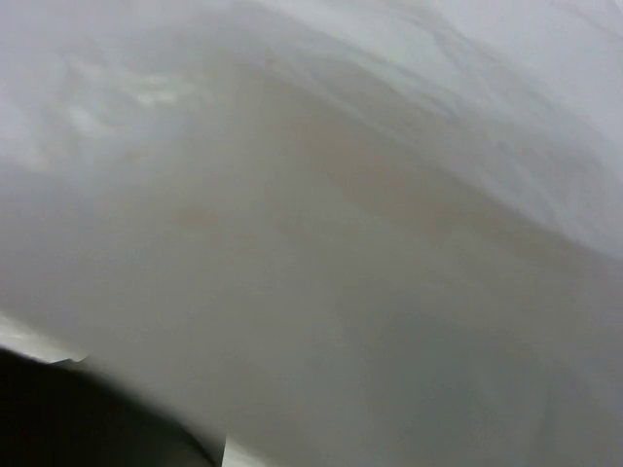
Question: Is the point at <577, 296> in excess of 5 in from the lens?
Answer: yes

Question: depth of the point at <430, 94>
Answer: approx. 7.9 in

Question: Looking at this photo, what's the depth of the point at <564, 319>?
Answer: approx. 7.5 in

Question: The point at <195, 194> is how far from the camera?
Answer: approx. 8.5 in

